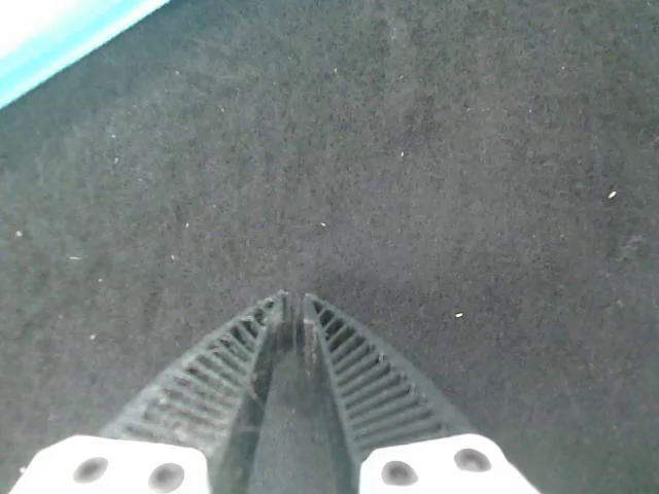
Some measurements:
Say how far the point at x=465, y=34 is from the point at x=402, y=100. [m] Tell me briefly.
I get 0.031m.

Say how far the point at x=549, y=117 is from the point at x=649, y=420. [m] Tell me briefly.
I get 0.101m.

Say how far the point at x=427, y=219 is from the point at x=21, y=94. [m] Tell me briefly.
I get 0.143m.

For this image, determine the depth of the point at x=287, y=361. [m] Tell me briefly.
Depth: 0.139m.

Estimate the distance from the camera to the point at x=402, y=100. [m] Tell me briefly.
Close to 0.156m.

Where along the depth axis is the point at x=465, y=34, counting from the camera? [m] Tell me briefly.
Roughly 0.157m.

Say the depth of the point at x=549, y=117. [m] Tell me briefly.
Close to 0.154m.

